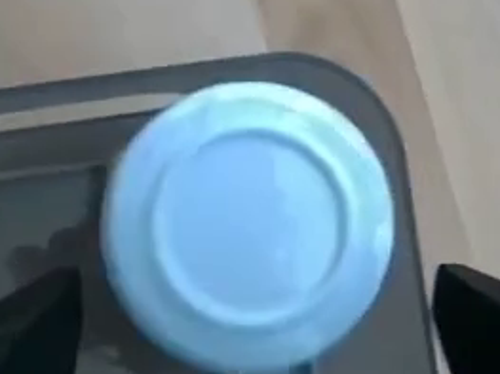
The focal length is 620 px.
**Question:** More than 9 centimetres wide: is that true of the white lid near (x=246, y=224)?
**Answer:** No.

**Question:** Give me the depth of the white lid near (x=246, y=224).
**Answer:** The z-distance from the camera to the white lid near (x=246, y=224) is 93 millimetres.

